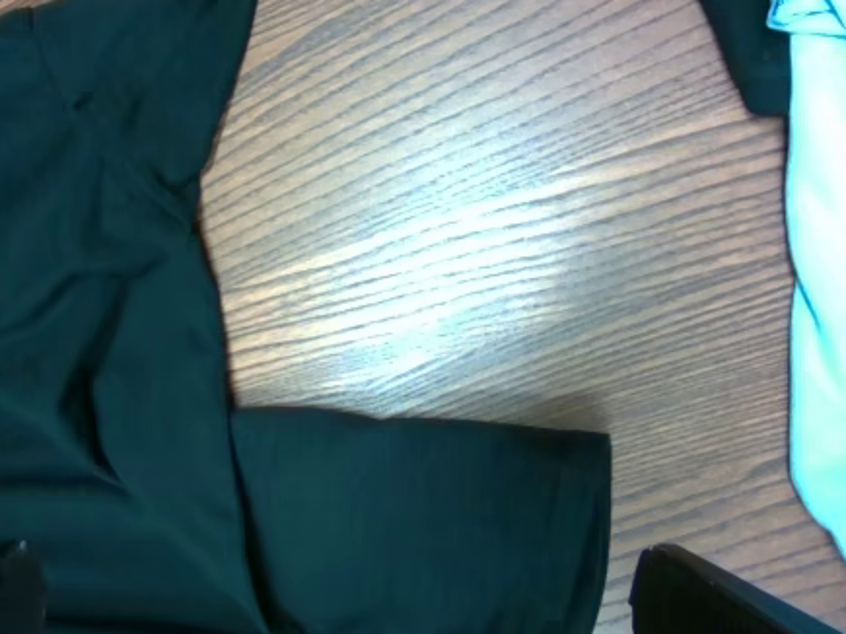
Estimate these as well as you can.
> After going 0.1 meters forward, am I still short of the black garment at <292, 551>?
Yes.
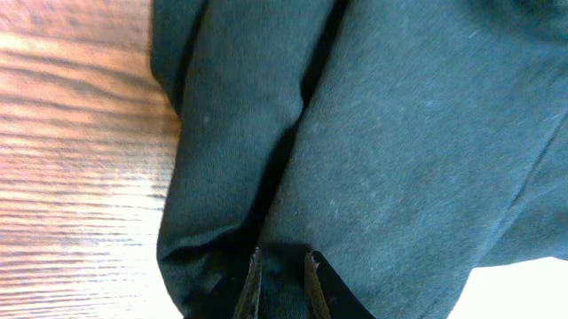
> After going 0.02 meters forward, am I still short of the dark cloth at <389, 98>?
Yes.
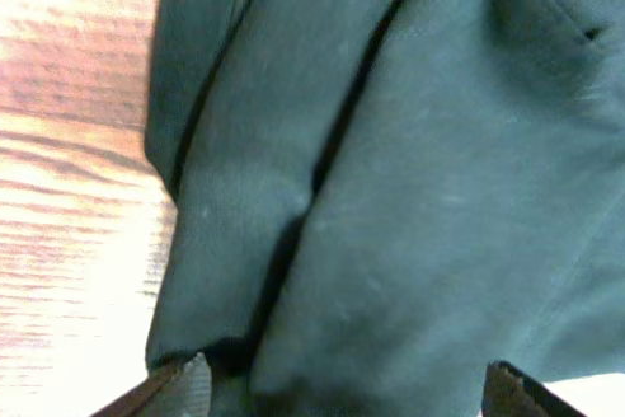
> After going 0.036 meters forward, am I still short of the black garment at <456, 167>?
Yes.
